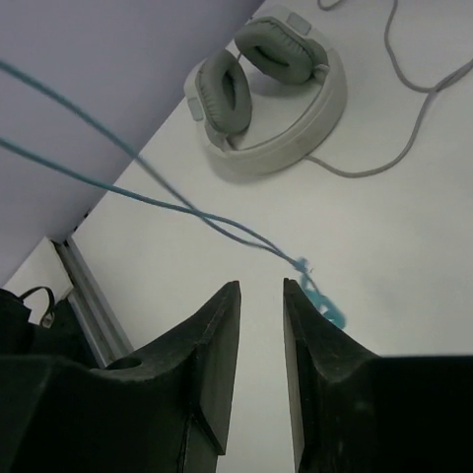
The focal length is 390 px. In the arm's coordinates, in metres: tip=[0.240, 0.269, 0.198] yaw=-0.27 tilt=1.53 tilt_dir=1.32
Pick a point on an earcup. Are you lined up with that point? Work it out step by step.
Earcup: pixel (221, 79)
Spot straight below the gripper: (397, 396)
Offset right in the image ≈ -0.112 m
Offset up in the image ≈ 0.358 m
Image right, in the arm's axes = (cos(yaw), sin(yaw)) = (cos(-0.27), sin(-0.27)) = (0.964, -0.267)
Image up, in the arm's axes = (-sin(yaw), cos(yaw)) = (0.267, 0.964)
Move = offset right × image right + offset up × image up = -0.112 × (0.964, -0.267) + 0.358 × (0.267, 0.964) = (-0.012, 0.375) m
Target = tip + move = (0.240, 0.269) + (-0.012, 0.375) = (0.228, 0.644) m
Length of the move = √((-0.012)² + 0.375²) = 0.375 m
Lined up (within 0.02 m)? 0.375 ≥ 0.02, so no
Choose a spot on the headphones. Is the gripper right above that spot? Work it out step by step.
Headphones: pixel (278, 41)
Spot straight below the gripper: (397, 396)
Offset right in the image ≈ -0.031 m
Offset up in the image ≈ 0.359 m
Image right, in the arm's axes = (cos(yaw), sin(yaw)) = (cos(-0.27), sin(-0.27)) = (0.964, -0.267)
Image up, in the arm's axes = (-sin(yaw), cos(yaw)) = (0.267, 0.964)
Move = offset right × image right + offset up × image up = -0.031 × (0.964, -0.267) + 0.359 × (0.267, 0.964) = (0.066, 0.354) m
Target = tip + move = (0.240, 0.269) + (0.066, 0.354) = (0.306, 0.623) m
Length of the move = √(0.066² + 0.354²) = 0.360 m
Lined up (within 0.02 m)? 0.360 ≥ 0.02, so no
